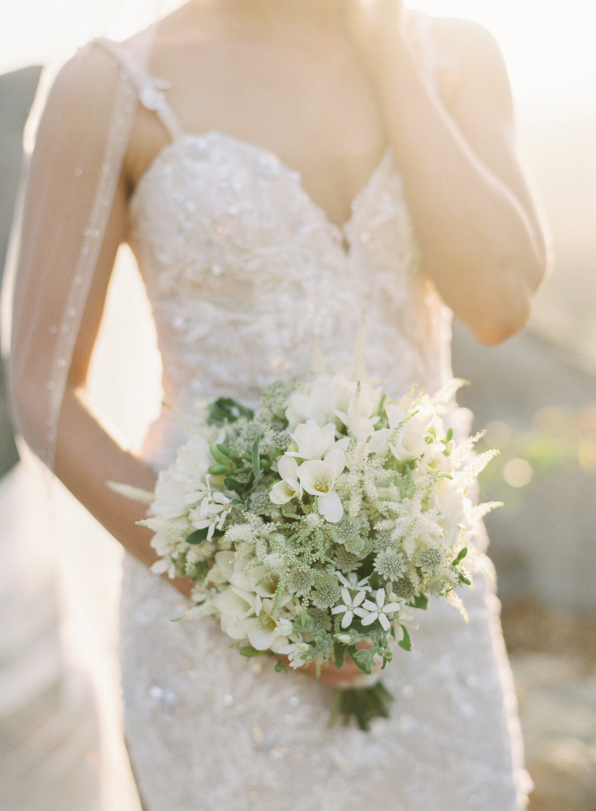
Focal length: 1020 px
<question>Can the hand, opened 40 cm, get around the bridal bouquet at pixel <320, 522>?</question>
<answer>Yes.</answer>
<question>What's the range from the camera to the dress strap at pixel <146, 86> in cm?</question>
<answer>88</answer>
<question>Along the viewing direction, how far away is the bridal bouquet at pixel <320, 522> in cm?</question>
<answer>69</answer>
